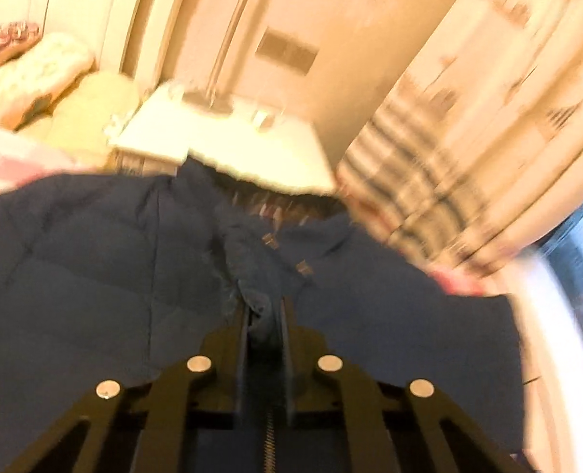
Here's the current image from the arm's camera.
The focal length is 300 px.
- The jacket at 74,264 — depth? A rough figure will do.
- 7 in.
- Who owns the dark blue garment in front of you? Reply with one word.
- Unknown
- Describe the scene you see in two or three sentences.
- A dark navy garment with a zipper is spread out in front of my gripper, whose dark fingers reach in from the bottom of the view. Behind it are a pale cabinet or nightstand, a striped beige and brown fabric on the right, and what looks like light bedding in the upper left. The background is blurry and warmly lit.
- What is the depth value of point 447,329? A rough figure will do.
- 10 in.
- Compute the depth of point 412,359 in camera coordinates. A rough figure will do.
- 9 in.
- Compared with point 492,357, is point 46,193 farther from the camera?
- Nope.
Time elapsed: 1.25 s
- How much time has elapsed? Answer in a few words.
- 1.25 seconds
